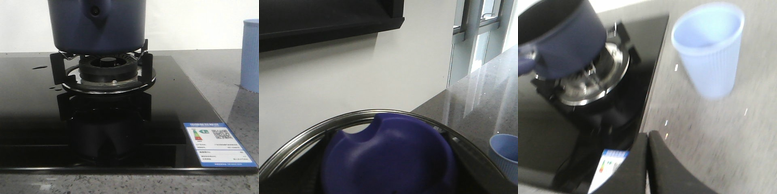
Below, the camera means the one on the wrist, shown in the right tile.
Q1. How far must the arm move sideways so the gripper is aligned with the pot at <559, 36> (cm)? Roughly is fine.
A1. Left: 13 centimetres

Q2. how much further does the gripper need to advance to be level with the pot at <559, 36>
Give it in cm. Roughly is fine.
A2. 21 centimetres

